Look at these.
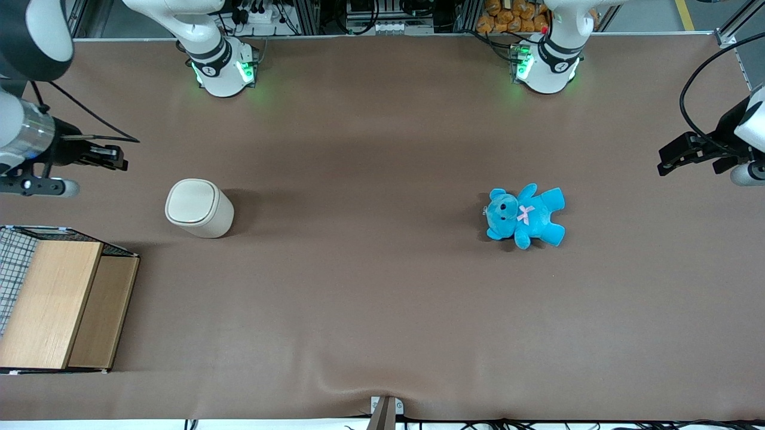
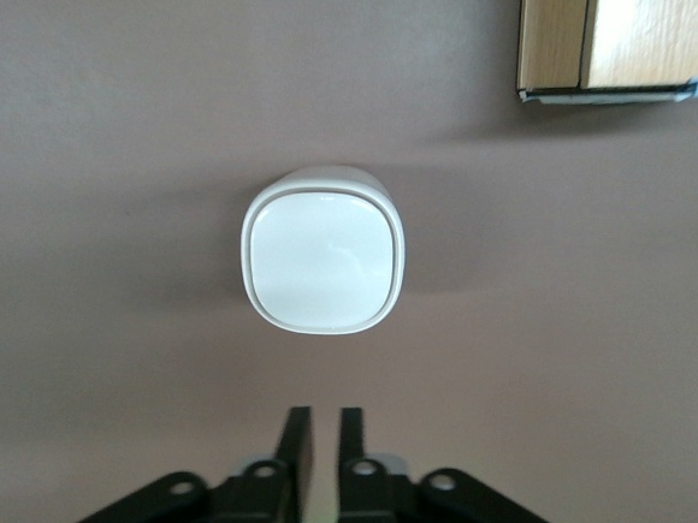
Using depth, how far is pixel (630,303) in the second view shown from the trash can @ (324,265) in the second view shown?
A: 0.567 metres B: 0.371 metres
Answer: B
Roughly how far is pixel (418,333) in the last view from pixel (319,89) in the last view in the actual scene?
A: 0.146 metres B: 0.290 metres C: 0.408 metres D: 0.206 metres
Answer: B
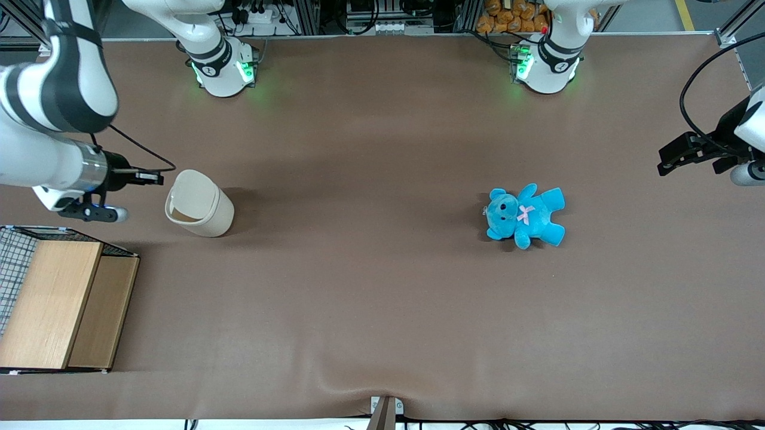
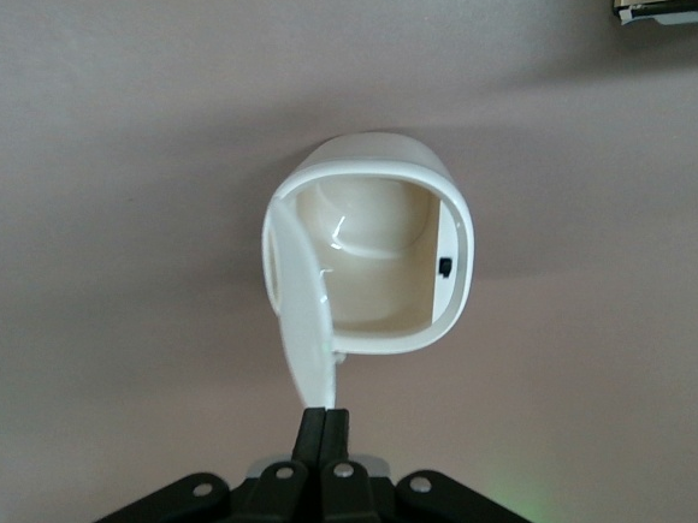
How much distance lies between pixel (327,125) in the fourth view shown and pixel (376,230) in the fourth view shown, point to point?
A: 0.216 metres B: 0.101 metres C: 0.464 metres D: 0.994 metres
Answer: B
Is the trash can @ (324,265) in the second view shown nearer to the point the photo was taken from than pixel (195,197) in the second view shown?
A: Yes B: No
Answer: A
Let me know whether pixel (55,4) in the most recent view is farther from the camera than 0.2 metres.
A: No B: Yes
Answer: B
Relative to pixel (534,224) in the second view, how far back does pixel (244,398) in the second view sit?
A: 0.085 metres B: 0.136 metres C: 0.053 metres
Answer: A
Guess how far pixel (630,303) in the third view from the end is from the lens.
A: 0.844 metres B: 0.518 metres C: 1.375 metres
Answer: B
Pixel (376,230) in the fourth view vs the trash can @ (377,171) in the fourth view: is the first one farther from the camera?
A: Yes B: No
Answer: A
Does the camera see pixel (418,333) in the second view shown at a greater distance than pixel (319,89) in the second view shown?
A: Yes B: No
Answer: A
